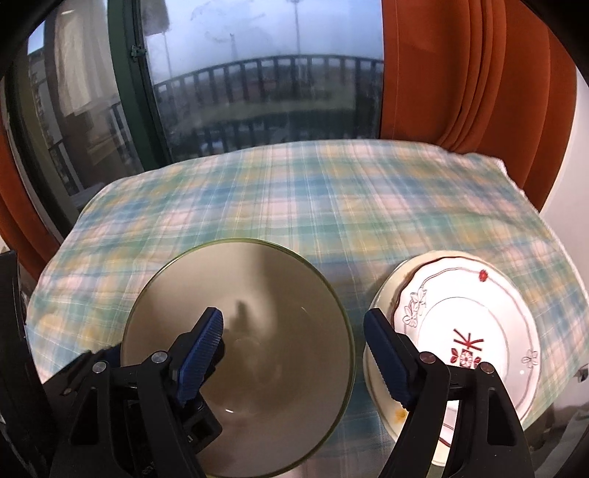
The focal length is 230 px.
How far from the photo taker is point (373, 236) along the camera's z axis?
0.276m

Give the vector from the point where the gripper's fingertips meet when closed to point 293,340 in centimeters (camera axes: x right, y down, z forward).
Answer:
(0.0, 1.8, 0.3)

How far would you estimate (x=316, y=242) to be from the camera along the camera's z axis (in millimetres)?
276

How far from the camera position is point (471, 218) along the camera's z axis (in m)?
0.287

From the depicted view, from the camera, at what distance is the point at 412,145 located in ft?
1.483

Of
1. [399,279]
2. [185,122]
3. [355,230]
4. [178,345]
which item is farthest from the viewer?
[185,122]

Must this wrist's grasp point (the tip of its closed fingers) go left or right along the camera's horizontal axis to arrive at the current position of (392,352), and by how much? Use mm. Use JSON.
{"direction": "right", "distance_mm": 38}

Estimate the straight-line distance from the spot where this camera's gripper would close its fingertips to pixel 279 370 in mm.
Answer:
44

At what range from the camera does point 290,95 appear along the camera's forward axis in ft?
1.774

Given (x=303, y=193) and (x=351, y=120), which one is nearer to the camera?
(x=303, y=193)

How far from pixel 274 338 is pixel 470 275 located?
0.192m

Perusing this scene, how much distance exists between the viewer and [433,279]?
172mm

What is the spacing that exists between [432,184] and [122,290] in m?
0.537

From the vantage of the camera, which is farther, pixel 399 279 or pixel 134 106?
pixel 134 106

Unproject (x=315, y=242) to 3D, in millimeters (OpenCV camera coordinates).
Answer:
(27, -11, 275)

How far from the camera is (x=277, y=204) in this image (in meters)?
0.332

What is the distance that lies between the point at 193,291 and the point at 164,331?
0.034 metres

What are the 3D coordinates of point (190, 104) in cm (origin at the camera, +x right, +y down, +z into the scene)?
(-31.1, -44.7, 52.8)

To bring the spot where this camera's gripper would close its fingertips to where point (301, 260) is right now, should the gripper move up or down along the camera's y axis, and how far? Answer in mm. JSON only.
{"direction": "up", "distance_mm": 32}

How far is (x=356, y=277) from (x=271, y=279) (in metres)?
0.133

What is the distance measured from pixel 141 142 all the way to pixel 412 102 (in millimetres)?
764

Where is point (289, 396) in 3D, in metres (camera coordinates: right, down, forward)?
(-0.002, 0.090, 0.120)

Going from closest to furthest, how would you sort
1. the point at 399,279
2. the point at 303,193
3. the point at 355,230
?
the point at 399,279 → the point at 355,230 → the point at 303,193

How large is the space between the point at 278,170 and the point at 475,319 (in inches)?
15.20

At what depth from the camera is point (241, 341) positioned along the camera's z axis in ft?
0.489

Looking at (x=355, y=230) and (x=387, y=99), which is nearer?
(x=355, y=230)

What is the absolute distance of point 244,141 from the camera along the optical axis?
2.128 ft
